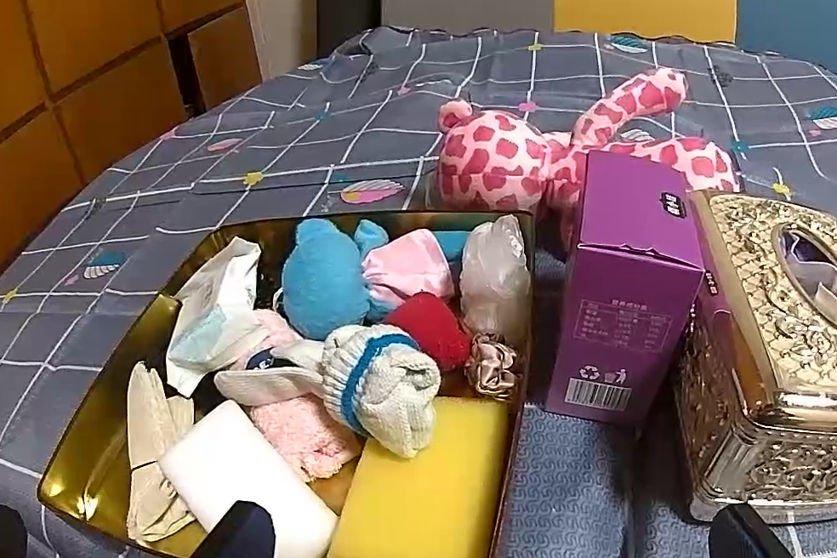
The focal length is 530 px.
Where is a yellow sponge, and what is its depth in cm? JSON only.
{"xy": [422, 496], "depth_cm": 23.1}
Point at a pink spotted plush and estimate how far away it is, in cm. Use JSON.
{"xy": [505, 156], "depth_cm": 35.6}
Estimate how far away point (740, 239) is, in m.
0.236
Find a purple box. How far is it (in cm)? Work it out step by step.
Position in the image: (621, 293)
Endpoints: (565, 279), (694, 300)
Size in the image = sqrt((694 - 565)^2 + (300 - 279)^2) = 131 px
True size ≈ 5.9 cm
Depth = focal length * true size / size in the image = 530 * 5.9 / 131 = 23.9 cm
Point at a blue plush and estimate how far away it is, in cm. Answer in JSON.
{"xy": [325, 288], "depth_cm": 31.4}
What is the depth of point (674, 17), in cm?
84.4
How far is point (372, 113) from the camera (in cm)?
65.2
